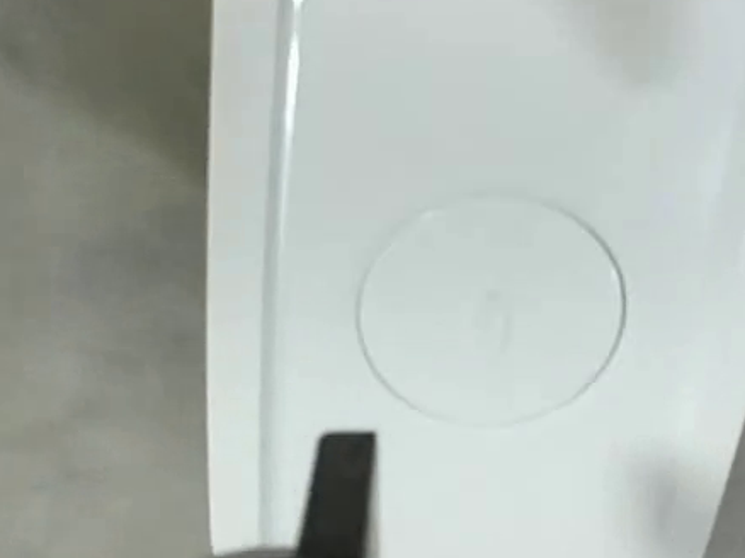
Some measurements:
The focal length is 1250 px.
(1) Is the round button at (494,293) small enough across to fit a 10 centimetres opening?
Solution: Yes
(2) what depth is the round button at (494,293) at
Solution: I'd say 22.8 centimetres.
